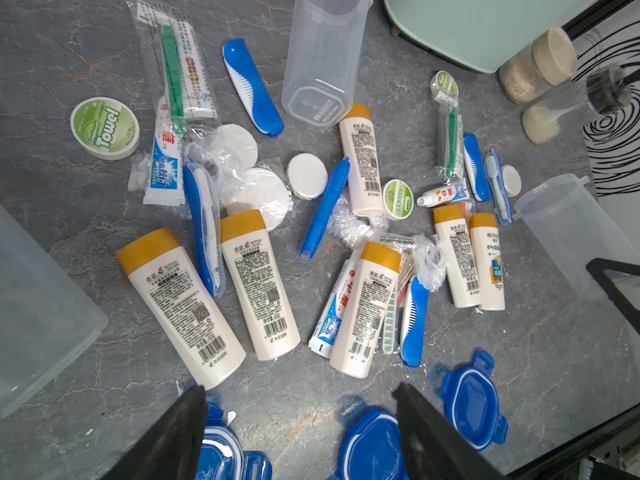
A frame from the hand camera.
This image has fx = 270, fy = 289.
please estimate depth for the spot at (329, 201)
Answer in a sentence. The spot at (329, 201) has a depth from the camera of 0.275 meters.
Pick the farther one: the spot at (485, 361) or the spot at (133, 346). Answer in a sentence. Between the spot at (485, 361) and the spot at (133, 346), the one lying at greater depth is the spot at (485, 361).
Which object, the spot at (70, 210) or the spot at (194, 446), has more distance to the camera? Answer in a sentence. In this photo, of the spot at (70, 210) and the spot at (194, 446), the more distant one is the spot at (70, 210).
